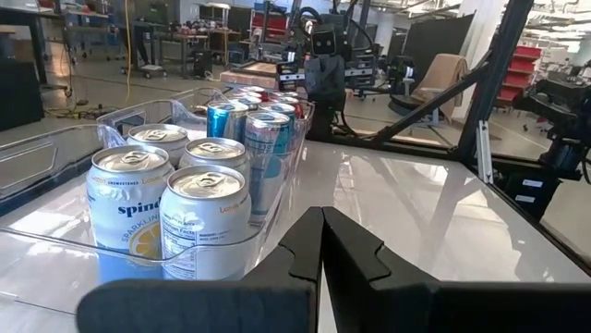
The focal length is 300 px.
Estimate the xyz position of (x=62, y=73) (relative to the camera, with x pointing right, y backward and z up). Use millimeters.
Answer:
(-3106, -3904, 1261)

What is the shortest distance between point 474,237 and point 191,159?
428 mm

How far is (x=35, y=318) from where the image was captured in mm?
238

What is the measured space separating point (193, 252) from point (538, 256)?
1.576ft

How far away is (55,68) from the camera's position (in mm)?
3827

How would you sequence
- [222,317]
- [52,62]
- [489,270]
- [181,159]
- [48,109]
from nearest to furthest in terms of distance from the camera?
[222,317], [181,159], [489,270], [48,109], [52,62]

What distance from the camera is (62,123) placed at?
3.018 m

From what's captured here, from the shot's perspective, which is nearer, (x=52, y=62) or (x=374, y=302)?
(x=374, y=302)

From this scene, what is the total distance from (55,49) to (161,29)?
1.327 metres

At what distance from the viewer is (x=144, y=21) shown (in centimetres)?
423.6

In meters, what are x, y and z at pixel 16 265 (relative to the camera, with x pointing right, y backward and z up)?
(-0.268, -0.282, -0.092)

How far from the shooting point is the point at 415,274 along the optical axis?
0.060 metres

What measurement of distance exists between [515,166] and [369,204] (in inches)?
20.04

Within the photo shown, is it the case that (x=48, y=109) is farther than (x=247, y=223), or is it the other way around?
(x=48, y=109)

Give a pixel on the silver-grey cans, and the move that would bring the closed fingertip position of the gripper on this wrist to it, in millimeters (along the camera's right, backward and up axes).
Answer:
[165, 213], offset (-102, -98, -12)

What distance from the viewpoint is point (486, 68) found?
2.326 ft

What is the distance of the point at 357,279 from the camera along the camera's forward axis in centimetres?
6.3

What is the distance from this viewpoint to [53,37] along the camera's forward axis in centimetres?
376.2
